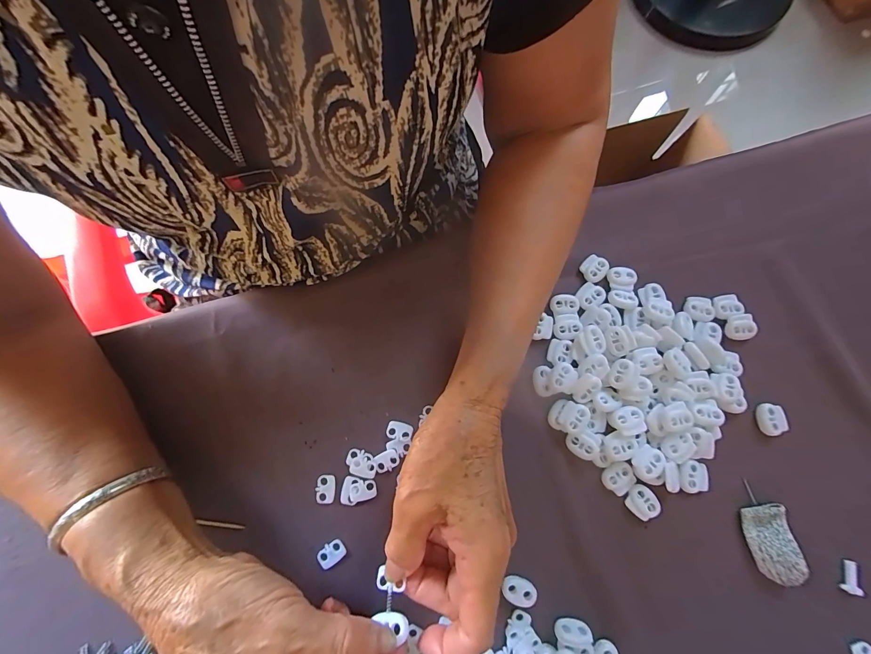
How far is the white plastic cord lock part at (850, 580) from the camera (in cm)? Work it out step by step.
Edge pixels: (851, 560), (851, 595)
Real size ≈ 2.3 cm
Size in the image = 595 - 560 = 35 px
Focal length ≈ 370 px
Distance from the camera = focal length * real size / size in the image = 370 * 2.3 / 35 = 24.3 cm
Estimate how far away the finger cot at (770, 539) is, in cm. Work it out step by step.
Edge pixels: (758, 504), (790, 587)
Real size ≈ 5.9 cm
Size in the image = sqrt((790 - 758)^2 + (587 - 504)^2) = 89 px
Distance from the camera = focal length * real size / size in the image = 370 * 5.9 / 89 = 24.5 cm
